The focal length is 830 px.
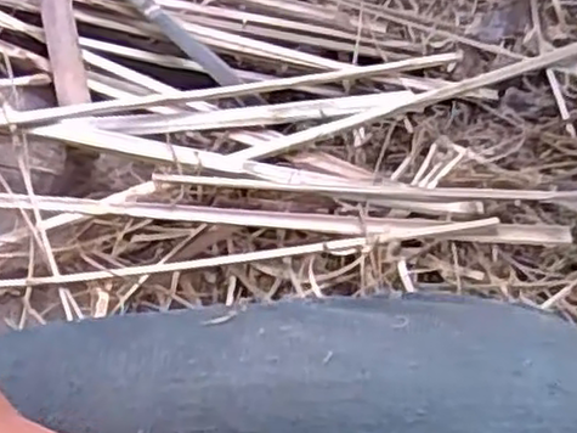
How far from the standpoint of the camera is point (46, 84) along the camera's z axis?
994mm

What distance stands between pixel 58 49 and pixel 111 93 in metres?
0.102

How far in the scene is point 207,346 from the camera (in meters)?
0.341

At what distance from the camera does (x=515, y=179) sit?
1013 millimetres

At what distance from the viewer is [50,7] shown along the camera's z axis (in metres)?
1.067

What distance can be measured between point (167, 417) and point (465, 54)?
3.147 feet

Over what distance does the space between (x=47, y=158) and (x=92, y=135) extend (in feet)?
0.231

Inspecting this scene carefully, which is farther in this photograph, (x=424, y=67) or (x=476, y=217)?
(x=424, y=67)

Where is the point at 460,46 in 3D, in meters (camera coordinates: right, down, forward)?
(0.239, -0.239, 1.187)

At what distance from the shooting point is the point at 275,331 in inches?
13.48

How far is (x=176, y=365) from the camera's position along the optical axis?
1.094 ft

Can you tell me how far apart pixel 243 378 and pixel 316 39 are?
881 mm

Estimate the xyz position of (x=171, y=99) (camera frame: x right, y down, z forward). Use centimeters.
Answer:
(-14.5, -14.5, 101.0)

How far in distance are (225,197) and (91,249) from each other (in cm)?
16.0

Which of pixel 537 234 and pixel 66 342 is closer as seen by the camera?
pixel 66 342

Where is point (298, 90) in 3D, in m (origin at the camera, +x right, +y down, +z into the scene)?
(0.011, -0.163, 1.072)

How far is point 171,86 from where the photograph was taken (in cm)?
102.5

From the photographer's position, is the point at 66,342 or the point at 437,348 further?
the point at 66,342

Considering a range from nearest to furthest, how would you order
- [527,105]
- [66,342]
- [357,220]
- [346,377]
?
[346,377], [66,342], [357,220], [527,105]

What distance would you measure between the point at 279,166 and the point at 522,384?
659 millimetres

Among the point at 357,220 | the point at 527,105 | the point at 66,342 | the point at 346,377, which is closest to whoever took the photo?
the point at 346,377

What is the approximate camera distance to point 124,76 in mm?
1054

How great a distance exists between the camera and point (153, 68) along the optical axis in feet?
3.533
